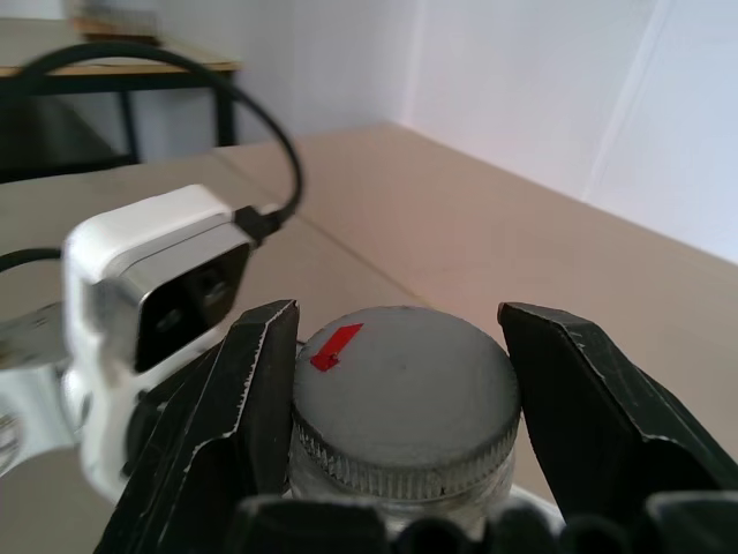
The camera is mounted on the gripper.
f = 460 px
Check whether the width of the grey ribbed lid is under 80 millimetres.

Yes.

From the camera, how far is the grey ribbed lid? Report lengths in millimetres. Digits only.

85

